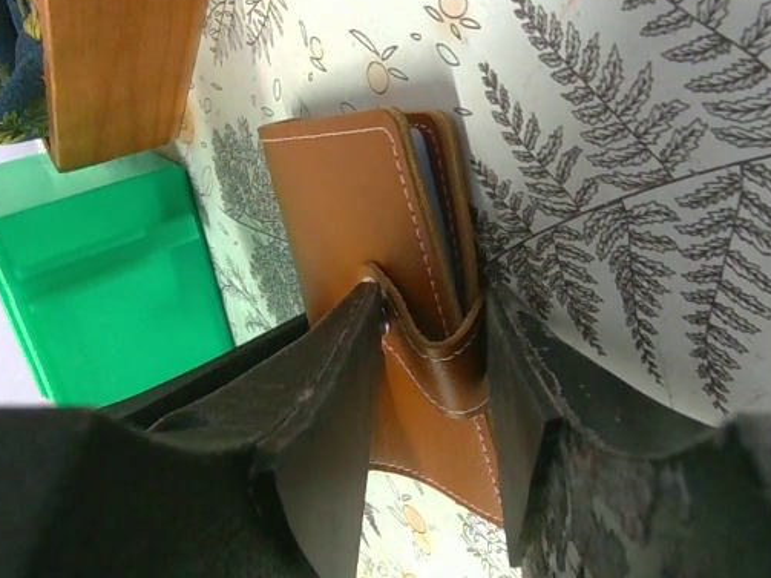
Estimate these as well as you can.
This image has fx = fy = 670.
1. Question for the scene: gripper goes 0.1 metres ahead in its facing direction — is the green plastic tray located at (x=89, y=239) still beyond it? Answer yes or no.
no
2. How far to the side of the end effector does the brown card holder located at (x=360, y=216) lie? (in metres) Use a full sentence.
The lateral move that lines the hand up with the brown card holder located at (x=360, y=216) is 0.017 metres left.
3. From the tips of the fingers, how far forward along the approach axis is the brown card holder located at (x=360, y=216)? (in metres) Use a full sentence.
Along the gripper's pointing direction, the brown card holder located at (x=360, y=216) lies ahead of the fingertips by 0.018 metres.
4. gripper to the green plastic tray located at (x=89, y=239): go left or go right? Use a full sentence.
The lateral correction needed for the green plastic tray located at (x=89, y=239) is to the left.
